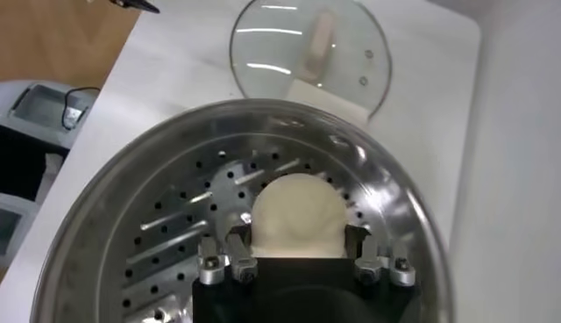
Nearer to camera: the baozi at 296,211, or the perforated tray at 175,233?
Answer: the baozi
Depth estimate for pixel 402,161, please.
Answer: 49.1 cm
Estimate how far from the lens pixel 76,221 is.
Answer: 20.2 cm
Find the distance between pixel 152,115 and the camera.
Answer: 44.5 cm
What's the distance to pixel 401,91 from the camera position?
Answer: 52.0 cm
